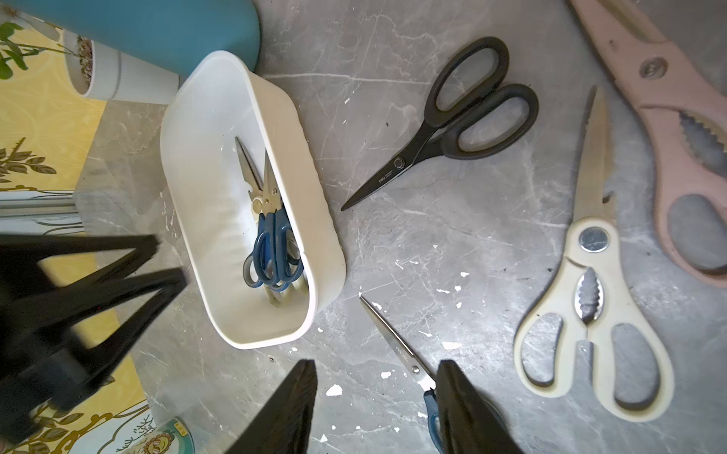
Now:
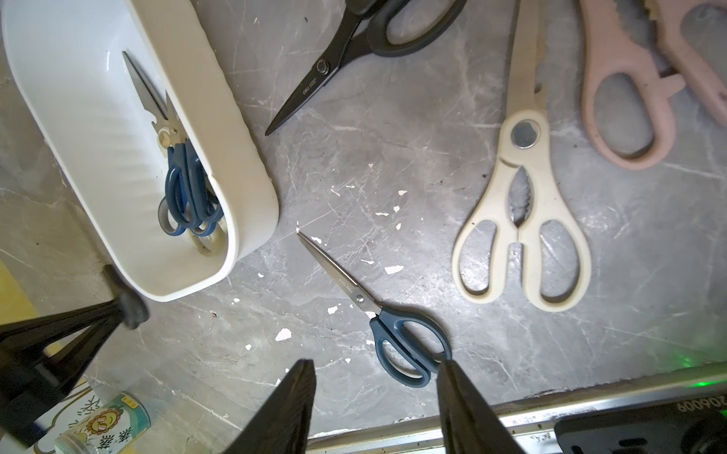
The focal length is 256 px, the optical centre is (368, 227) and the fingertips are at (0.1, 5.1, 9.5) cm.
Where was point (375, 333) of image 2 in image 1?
[428, 407]
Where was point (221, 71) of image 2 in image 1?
[311, 157]
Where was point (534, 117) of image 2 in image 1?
[603, 225]
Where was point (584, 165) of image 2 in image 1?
[659, 273]
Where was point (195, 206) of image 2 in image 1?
[277, 267]
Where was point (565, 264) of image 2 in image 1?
[642, 370]
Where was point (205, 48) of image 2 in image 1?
[302, 139]
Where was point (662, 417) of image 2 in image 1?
out of view
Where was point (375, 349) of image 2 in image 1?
[427, 424]
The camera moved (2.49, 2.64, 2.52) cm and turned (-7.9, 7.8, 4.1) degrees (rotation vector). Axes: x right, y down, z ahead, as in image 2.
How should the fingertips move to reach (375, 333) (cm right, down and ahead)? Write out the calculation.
In image 1: (428, 407)
Lens distortion: small
With the camera's turn undone = (428, 407) rotated by (7.9, -7.8, -4.1) degrees = (399, 352)
Disparity in x = 399 - 375 = 24 px
Pixels from centre = 399 - 368 = 31 px
Depth = (focal length × move right - pixels from centre × move ahead) / disparity = (256 × 2.49 - 31 × 2.52) / 24 = (637.44 - 78.12) / 24 = 559.32 / 24 = 23.3 cm
Right of the camera ≈ 0.6 cm
Down from the camera ≈ 9.0 cm
Offset = (right, down, depth) - fingertips = (0.6, 9.0, 23.3) - (0.1, 5.1, 9.5) = (0.5, 3.9, 13.8) cm
Would the fingertips close on that exact spot? no
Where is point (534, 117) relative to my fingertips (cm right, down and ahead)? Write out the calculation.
In image 1: (603, 225)
Lens distortion: small, but non-square pixels can throw off triangulation
Estimated depth ≈ 15.3 cm
Right of the camera ≈ 9.9 cm
Down from the camera ≈ -6.2 cm
Offset = (right, down, depth) - fingertips = (9.9, -6.2, 15.3) - (0.1, 5.1, 9.5) = (9.8, -11.3, 5.8) cm
Would the fingertips close on that exact spot? no
